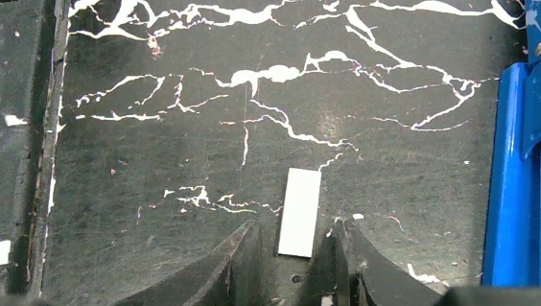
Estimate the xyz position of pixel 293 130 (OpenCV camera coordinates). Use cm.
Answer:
(1.0, -0.9, 17.2)

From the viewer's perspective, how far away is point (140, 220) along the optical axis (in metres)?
0.16

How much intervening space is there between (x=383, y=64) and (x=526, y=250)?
0.321ft

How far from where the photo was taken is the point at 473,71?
0.18 meters

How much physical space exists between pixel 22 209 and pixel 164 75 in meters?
0.07

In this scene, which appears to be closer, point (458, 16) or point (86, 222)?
point (86, 222)

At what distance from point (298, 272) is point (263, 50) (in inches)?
3.88

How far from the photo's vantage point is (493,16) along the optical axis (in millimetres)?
198

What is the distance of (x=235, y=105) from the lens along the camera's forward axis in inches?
6.98

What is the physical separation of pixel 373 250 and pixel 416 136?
0.262ft

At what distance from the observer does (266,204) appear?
6.27 inches

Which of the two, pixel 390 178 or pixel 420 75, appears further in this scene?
pixel 420 75

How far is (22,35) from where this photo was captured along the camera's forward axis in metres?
0.20

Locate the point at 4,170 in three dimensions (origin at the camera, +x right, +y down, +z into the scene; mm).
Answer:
(-101, 7, 170)

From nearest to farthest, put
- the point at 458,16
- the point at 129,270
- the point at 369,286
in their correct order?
the point at 369,286
the point at 129,270
the point at 458,16

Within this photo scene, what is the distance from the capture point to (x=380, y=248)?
15.1 cm

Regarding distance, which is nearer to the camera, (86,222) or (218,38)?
(86,222)

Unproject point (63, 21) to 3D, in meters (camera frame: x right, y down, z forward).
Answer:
(-0.090, -0.058, 0.198)

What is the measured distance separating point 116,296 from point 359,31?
0.490 feet

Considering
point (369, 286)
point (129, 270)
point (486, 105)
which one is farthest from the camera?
point (486, 105)

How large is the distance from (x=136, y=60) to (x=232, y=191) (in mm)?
73

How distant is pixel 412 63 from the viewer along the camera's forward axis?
0.19 m

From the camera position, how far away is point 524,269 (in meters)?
0.14
